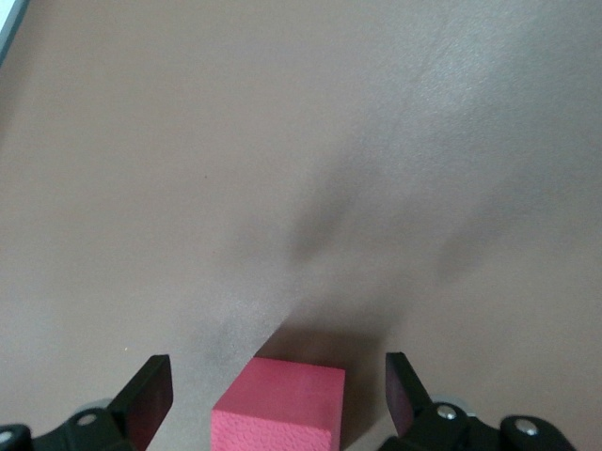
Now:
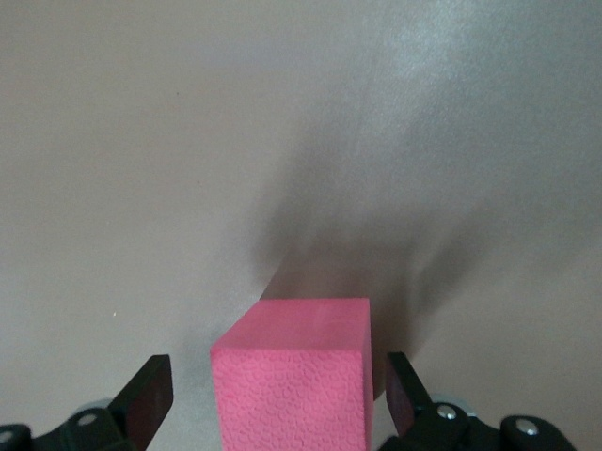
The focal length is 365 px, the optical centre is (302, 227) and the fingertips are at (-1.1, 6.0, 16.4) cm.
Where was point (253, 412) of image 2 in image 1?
out of view
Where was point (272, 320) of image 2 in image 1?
[263, 385]
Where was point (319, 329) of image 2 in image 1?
[300, 401]
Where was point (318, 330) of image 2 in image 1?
[299, 402]
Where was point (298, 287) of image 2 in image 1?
[290, 349]
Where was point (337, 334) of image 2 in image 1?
[314, 408]
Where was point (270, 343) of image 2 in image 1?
[260, 411]
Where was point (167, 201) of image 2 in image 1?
[185, 262]
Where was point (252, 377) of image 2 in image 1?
[242, 437]
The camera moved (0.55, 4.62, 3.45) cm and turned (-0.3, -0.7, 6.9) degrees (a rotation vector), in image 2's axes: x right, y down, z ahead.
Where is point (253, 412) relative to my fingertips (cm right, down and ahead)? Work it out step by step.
Match in image 1: out of view, so can't triangulate
Depth ≈ 14.6 cm
Right of the camera = (x − centre x) × depth / focal length = (253 − 302) × 14.6 / 365 = -2.0 cm
Down from the camera = (y − centre y) × depth / focal length = (412 − 227) × 14.6 / 365 = 7.4 cm
From the fingertips = (right, down, depth) − fingertips = (-2.0, 7.4, 14.6) − (-1.1, 6.0, 16.4) = (-0.9, 1.4, -1.8) cm
Would the fingertips close on that exact spot? maybe
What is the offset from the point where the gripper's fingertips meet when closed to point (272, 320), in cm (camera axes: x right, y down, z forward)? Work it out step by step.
Match in image 1: (263, 385)
Lens distortion: small
Corrected for the turn = (263, 385) rotated by (0.3, 0.7, -6.9) degrees = (287, 386)
Shift in y = 386 − 320 = 66 px
Pixels from centre = 386 − 227 = 159 px
Depth = (focal length × move down − pixels from centre × move ahead) / shift = (365 × 4.62 − 159 × 3.45) / 66 = (1686.3 − 548.55) / 66 = 1137.75 / 66 = 17.2 cm
Right of the camera = (x − centre x) × depth / focal length = (272 − 302) × 17.2 / 365 = -1.4 cm
Down from the camera = (y − centre y) × depth / focal length = (320 − 227) × 17.2 / 365 = 4.4 cm
From the fingertips = (right, down, depth) − fingertips = (-1.4, 4.4, 17.2) − (-1.1, 6.0, 16.4) = (-0.3, -1.6, 0.8) cm
Would the fingertips close on that exact spot? maybe
